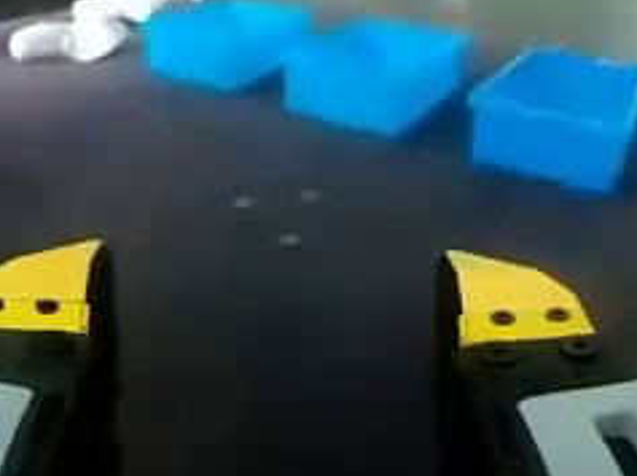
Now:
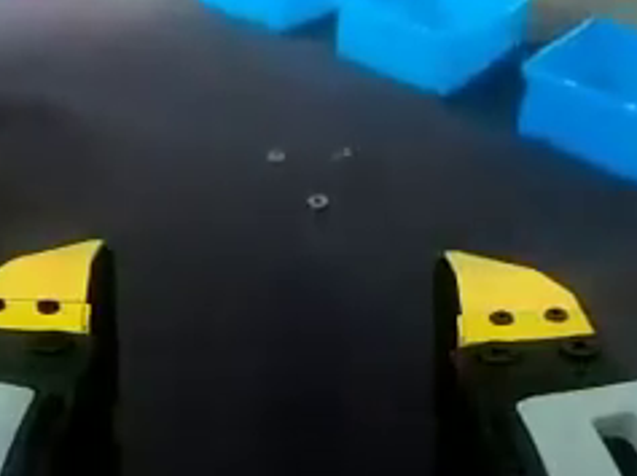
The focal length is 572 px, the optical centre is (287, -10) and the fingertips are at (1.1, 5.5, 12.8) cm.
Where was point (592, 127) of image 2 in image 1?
[542, 147]
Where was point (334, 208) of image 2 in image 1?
[305, 245]
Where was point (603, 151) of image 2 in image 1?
[555, 168]
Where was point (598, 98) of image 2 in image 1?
[545, 117]
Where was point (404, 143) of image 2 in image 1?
[363, 183]
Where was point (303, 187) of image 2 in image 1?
[273, 229]
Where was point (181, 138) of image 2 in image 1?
[147, 194]
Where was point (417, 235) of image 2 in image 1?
[389, 262]
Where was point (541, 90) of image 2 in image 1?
[489, 116]
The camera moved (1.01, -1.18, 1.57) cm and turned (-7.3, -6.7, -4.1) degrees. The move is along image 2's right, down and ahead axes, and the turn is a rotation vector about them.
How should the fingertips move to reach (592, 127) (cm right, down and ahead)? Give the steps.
In image 1: (542, 147)
Lens distortion: too large to triangulate
Depth ≈ 31.8 cm
Right of the camera ≈ 19.3 cm
Down from the camera ≈ 8.7 cm
Offset = (right, down, depth) - fingertips = (19.3, 8.7, 31.8) - (1.1, 5.5, 12.8) = (18.2, 3.2, 19.0) cm
Between the fingers? no
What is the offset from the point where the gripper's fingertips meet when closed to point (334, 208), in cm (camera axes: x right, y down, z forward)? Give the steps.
In image 1: (305, 245)
Lens distortion: too large to triangulate
Depth ≈ 28.3 cm
Right of the camera ≈ 2.5 cm
Down from the camera ≈ 11.4 cm
Offset = (right, down, depth) - fingertips = (2.5, 11.4, 28.3) - (1.1, 5.5, 12.8) = (1.4, 5.9, 15.5) cm
Between the fingers? no
